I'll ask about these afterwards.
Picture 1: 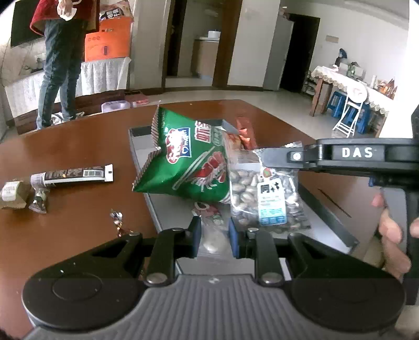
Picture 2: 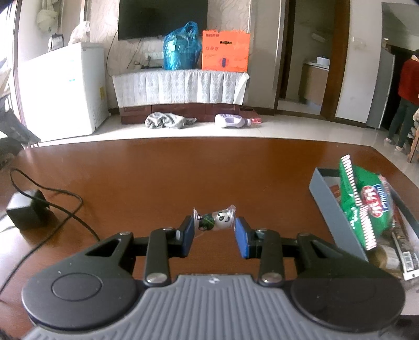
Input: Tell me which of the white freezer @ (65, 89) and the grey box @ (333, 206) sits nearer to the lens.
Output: grey box
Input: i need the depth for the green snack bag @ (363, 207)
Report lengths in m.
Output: 0.167
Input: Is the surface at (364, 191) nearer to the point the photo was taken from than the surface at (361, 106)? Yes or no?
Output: Yes
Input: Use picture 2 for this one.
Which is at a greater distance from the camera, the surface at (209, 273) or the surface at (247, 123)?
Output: surface at (247, 123)
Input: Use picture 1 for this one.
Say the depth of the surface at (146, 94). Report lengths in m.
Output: 2.010
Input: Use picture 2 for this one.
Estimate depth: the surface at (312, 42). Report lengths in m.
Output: 2.541
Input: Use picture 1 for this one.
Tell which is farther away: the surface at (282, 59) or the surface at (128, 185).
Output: surface at (282, 59)
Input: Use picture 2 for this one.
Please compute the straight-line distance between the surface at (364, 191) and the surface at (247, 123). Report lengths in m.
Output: 1.618
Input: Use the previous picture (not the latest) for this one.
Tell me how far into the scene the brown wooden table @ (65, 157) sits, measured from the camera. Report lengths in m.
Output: 0.268
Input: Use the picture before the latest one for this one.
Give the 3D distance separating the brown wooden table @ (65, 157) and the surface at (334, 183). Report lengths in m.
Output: 0.478
